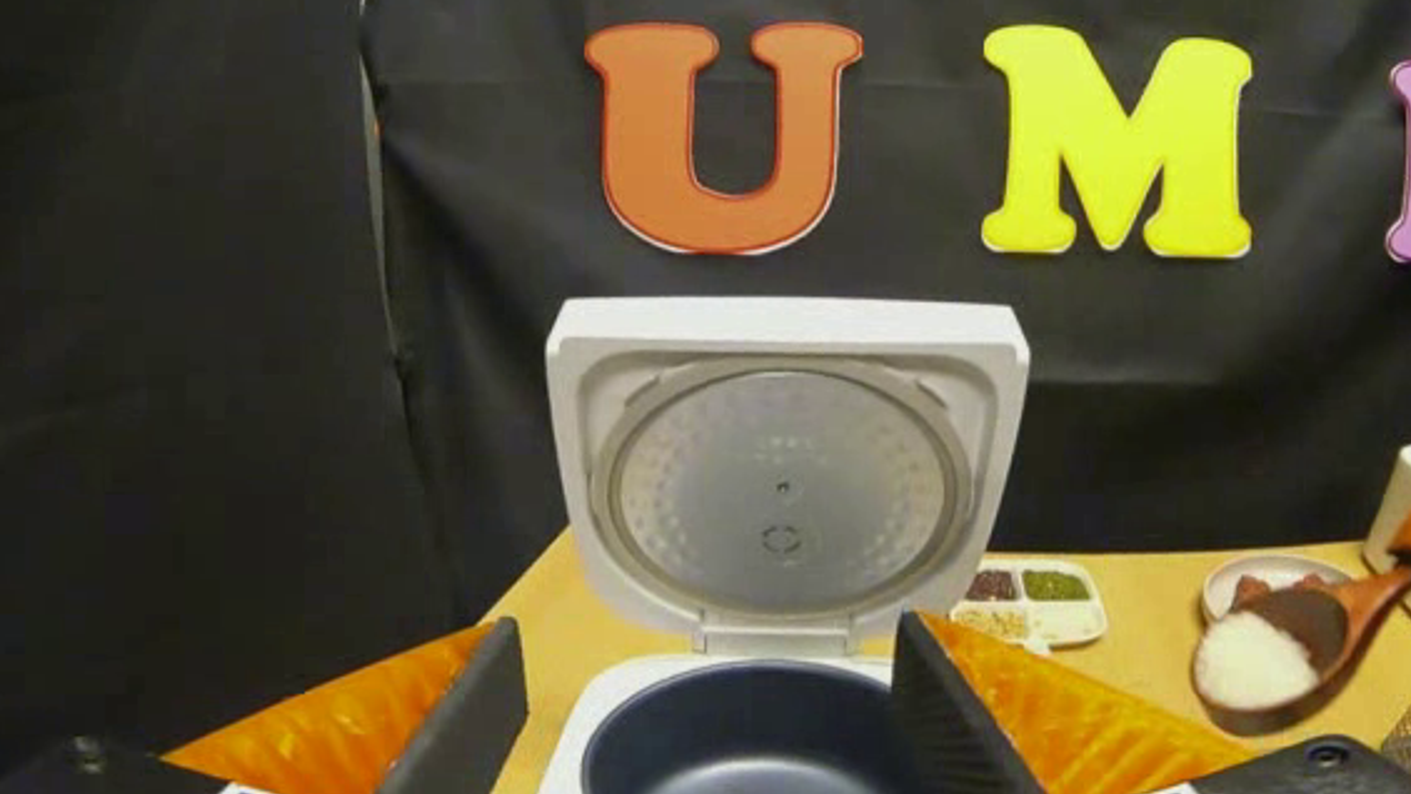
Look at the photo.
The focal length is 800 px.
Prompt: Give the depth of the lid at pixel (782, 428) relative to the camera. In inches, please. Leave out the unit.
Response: 14.4

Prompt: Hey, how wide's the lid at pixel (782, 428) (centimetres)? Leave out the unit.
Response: 21.5

